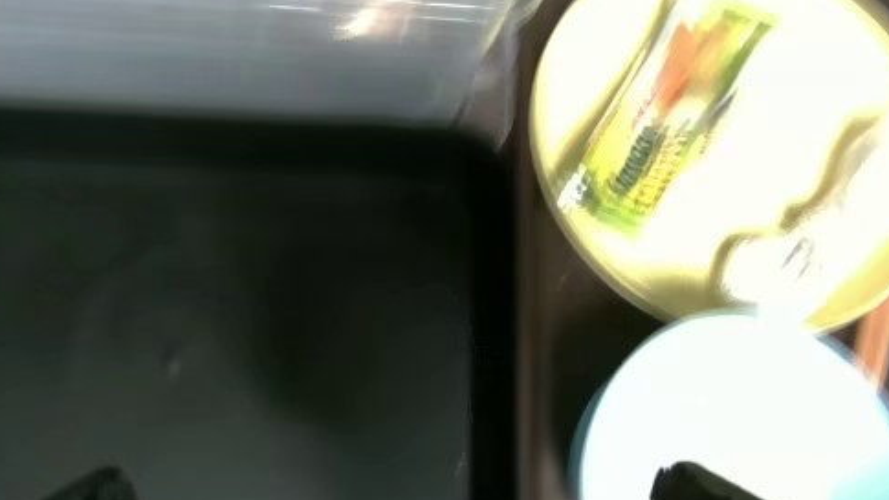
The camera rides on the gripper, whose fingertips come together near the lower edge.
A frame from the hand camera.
How much should the hand move in the plane perpendicular to the gripper's axis to point right at the yellow plate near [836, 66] in mm? Roughly is fine. -> right: 217 and up: 42
Looking at the image, how far left or right of the fingertips is the light-blue bowl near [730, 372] in mm? Roughly is fine. -> right: 144
How far is the black tray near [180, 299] from the end effector fingertips in mm? Roughly is fine. -> 179
In gripper-forward terms, how far away is the yellow plate from the tips in mm? Roughly is fine. -> 234
Along the approach vector, what's the offset from the TCP to the light-blue bowl in mm? Roughly is fine. -> 138
